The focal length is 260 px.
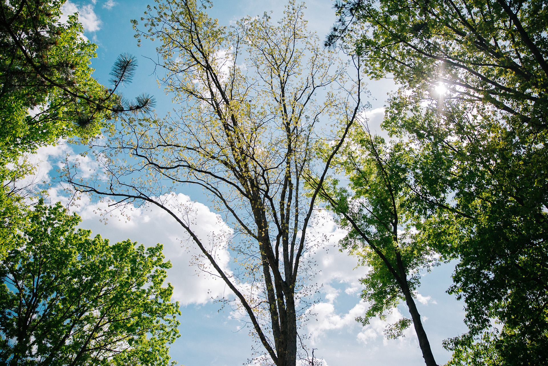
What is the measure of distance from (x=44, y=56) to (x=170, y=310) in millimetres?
14151

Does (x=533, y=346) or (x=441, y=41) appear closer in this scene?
(x=533, y=346)

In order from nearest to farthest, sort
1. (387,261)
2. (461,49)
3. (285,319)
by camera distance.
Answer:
(285,319)
(461,49)
(387,261)

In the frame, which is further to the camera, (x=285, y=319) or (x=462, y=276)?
(x=462, y=276)

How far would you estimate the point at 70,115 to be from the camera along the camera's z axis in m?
5.12

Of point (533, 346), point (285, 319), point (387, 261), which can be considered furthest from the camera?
point (387, 261)

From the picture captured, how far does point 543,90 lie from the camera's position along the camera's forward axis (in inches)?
234

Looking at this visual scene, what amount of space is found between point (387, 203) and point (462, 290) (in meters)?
4.94

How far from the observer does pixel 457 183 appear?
30.3 feet

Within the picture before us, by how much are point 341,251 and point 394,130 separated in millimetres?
6627

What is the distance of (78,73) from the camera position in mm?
6117

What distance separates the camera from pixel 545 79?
608 centimetres

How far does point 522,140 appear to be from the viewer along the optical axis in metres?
6.33

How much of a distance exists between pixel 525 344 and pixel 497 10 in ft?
29.5

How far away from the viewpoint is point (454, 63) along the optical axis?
25.2 feet

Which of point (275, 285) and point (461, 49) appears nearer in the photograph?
point (275, 285)

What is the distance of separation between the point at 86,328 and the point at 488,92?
1914 cm

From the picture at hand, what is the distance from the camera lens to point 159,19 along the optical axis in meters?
7.92

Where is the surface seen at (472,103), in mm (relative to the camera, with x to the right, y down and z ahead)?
(6811, -2712, 8812)

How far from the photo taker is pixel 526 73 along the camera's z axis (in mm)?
6805

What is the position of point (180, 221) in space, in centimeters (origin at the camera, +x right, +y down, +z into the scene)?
(-246, 101, 672)

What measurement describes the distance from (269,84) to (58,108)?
9279 mm

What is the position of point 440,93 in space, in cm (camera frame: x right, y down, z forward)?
(599, -320, 923)
